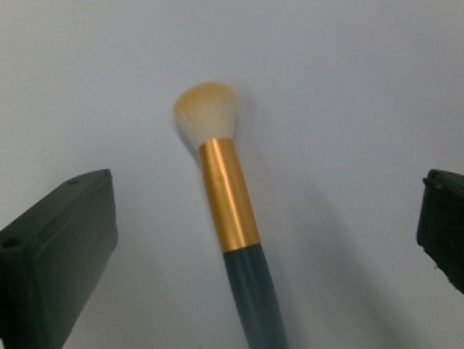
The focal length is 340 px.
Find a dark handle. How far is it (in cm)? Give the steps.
Position in the image: (252, 285)
Endpoints: (236, 305), (274, 295)
Span in pixels = √((274 − 236)² + (305 − 295)²) = 39 px
True span ≈ 1.6 cm
Depth = focal length × true span / span in pixels = 340 × 1.6 / 39 = 13.9 cm
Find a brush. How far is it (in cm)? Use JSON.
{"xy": [207, 105], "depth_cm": 14.5}
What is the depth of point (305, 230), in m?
0.152
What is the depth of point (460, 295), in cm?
13.9
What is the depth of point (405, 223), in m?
0.149
